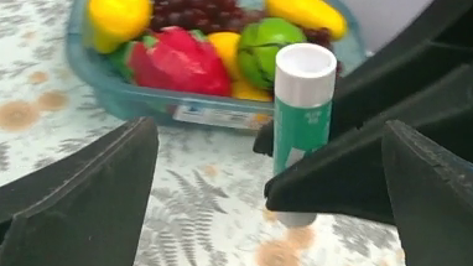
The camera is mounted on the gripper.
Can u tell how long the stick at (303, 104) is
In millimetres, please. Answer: 38 mm
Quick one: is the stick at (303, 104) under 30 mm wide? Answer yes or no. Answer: yes
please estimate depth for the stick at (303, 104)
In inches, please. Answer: 6.0 in
